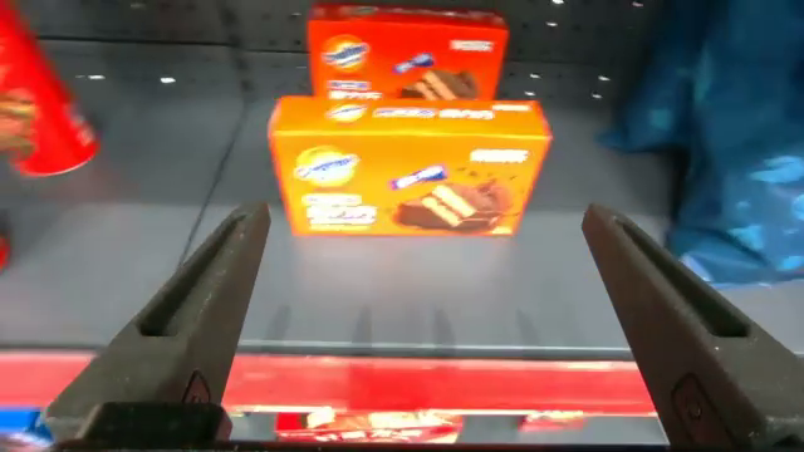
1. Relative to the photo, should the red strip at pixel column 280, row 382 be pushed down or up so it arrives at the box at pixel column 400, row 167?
up
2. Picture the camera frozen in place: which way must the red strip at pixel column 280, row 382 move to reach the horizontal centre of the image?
right
